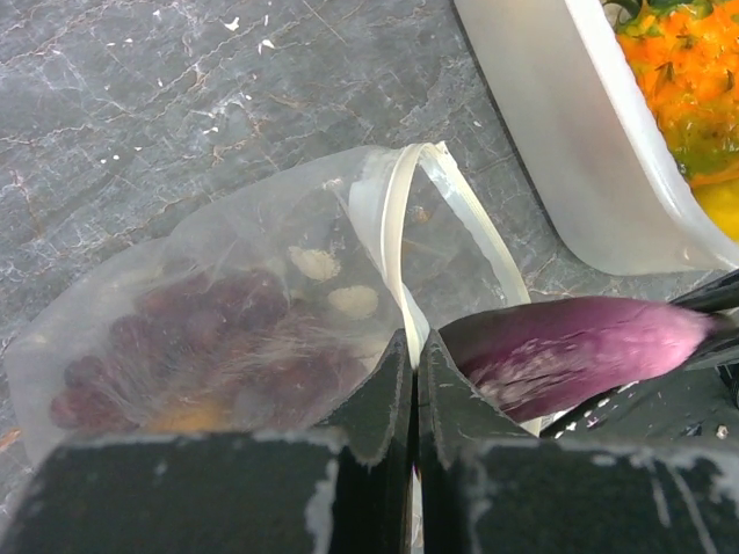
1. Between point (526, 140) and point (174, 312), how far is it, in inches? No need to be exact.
10 in.
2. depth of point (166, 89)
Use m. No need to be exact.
0.33 m.
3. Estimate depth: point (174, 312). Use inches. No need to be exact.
12 in.
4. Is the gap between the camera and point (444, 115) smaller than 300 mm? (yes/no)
No.
